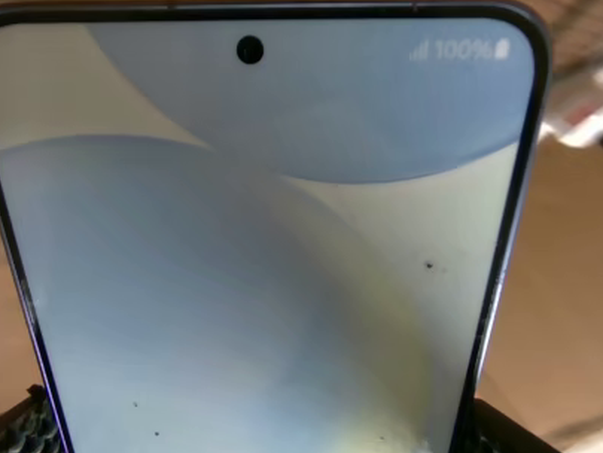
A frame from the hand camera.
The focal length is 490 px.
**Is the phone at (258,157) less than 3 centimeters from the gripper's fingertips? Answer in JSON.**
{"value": false}

